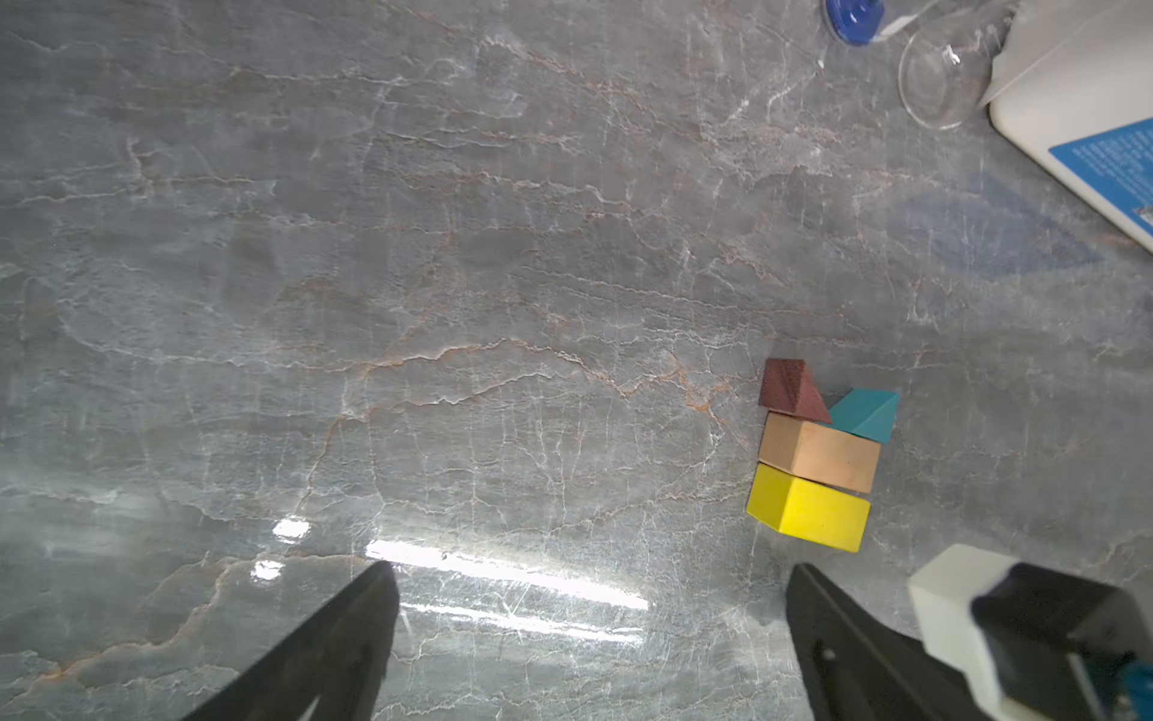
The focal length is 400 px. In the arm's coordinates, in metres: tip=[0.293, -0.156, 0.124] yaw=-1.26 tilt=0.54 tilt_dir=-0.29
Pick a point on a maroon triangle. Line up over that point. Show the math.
Maroon triangle: pixel (790, 394)
Where the gripper would land: (513, 458)
Gap right in the image ≈ 0.148 m
Gap up in the image ≈ 0.027 m
Image right, in the arm's axes = (cos(yaw), sin(yaw)) = (cos(-1.26), sin(-1.26)) = (0.306, -0.952)
Image up, in the arm's axes = (-sin(yaw), cos(yaw)) = (0.952, 0.306)
Move = gap right × image right + gap up × image up = 0.148 × (0.306, -0.952) + 0.027 × (0.952, 0.306) = (0.071, -0.133) m
New position = tip + move = (0.293, -0.156) + (0.071, -0.133) = (0.364, -0.289) m
Distance to move = √(0.071² + (-0.133)²) = 0.151 m
Lined up before the move (within 0.02 m)? 0.151 ≥ 0.02, so no
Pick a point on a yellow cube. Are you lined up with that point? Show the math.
Yellow cube: pixel (798, 506)
Where the gripper would land: (513, 458)
Gap right in the image ≈ 0.149 m
Gap up in the image ≈ -0.030 m
Image right, in the arm's axes = (cos(yaw), sin(yaw)) = (cos(-1.26), sin(-1.26)) = (0.306, -0.952)
Image up, in the arm's axes = (-sin(yaw), cos(yaw)) = (0.952, 0.306)
Move = gap right × image right + gap up × image up = 0.149 × (0.306, -0.952) + (-0.030) × (0.952, 0.306) = (0.017, -0.151) m
New position = tip + move = (0.293, -0.156) + (0.017, -0.151) = (0.310, -0.307) m
Distance to move = √(0.017² + (-0.151)²) = 0.152 m
Lined up (within 0.02 m)? 0.152 ≥ 0.02, so no
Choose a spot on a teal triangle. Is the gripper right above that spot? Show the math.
Teal triangle: pixel (862, 414)
Where the gripper would land: (513, 458)
Gap right in the image ≈ 0.202 m
Gap up in the image ≈ 0.014 m
Image right, in the arm's axes = (cos(yaw), sin(yaw)) = (cos(-1.26), sin(-1.26)) = (0.306, -0.952)
Image up, in the arm's axes = (-sin(yaw), cos(yaw)) = (0.952, 0.306)
Move = gap right × image right + gap up × image up = 0.202 × (0.306, -0.952) + 0.014 × (0.952, 0.306) = (0.075, -0.188) m
New position = tip + move = (0.293, -0.156) + (0.075, -0.188) = (0.368, -0.344) m
Distance to move = √(0.075² + (-0.188)²) = 0.202 m
Lined up (within 0.02 m)? 0.202 ≥ 0.02, so no
